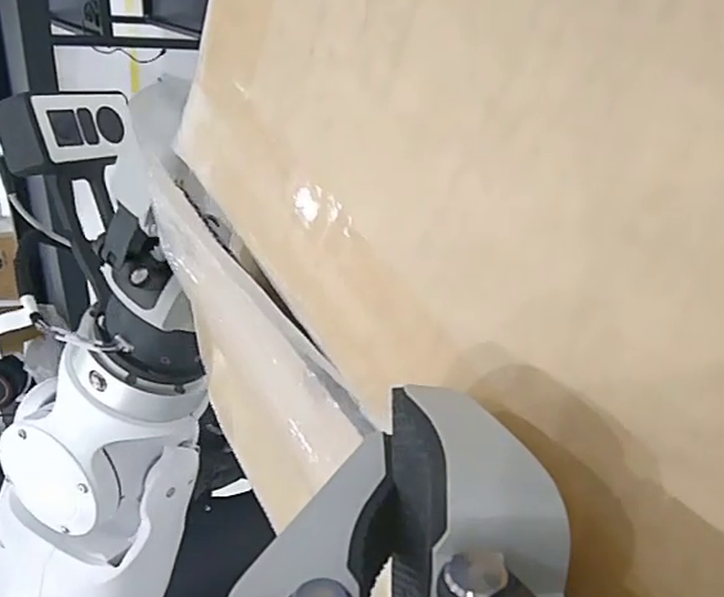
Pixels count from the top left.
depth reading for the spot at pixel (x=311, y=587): 8.0 centimeters
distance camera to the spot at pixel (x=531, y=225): 13.1 centimeters
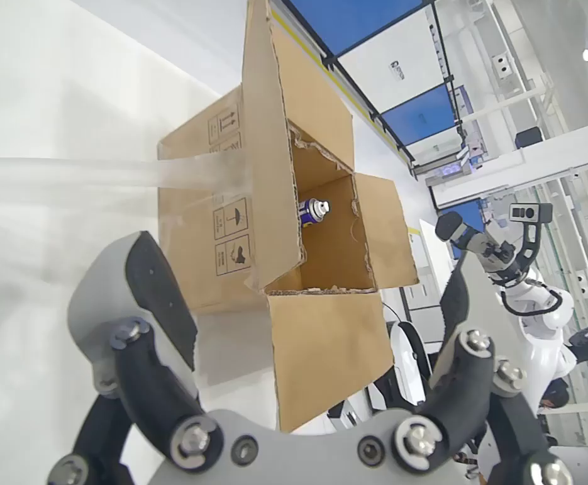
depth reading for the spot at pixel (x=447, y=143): 558.4 centimeters
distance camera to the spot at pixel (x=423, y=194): 669.3 centimeters
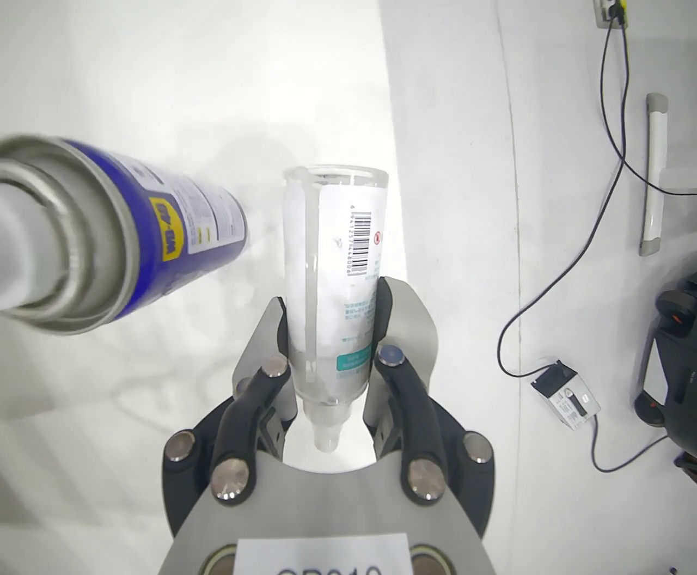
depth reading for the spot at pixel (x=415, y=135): 68.0 centimeters
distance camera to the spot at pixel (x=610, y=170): 73.5 centimeters
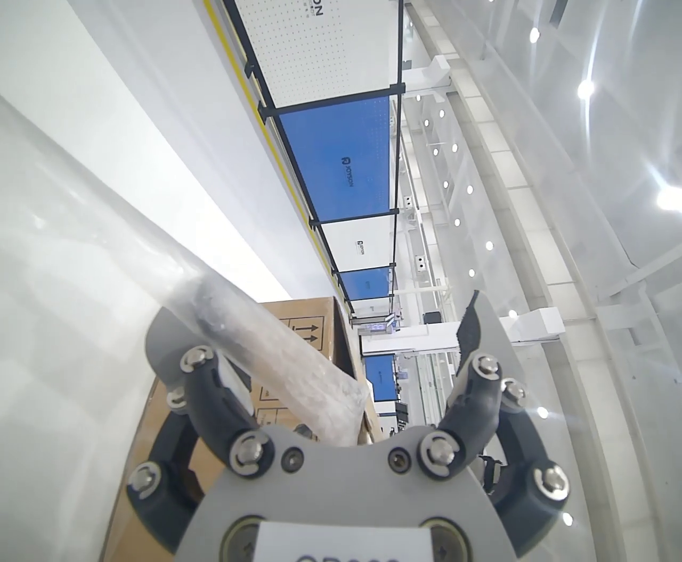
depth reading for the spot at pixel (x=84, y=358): 16.7 centimeters
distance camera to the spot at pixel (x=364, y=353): 808.4 centimeters
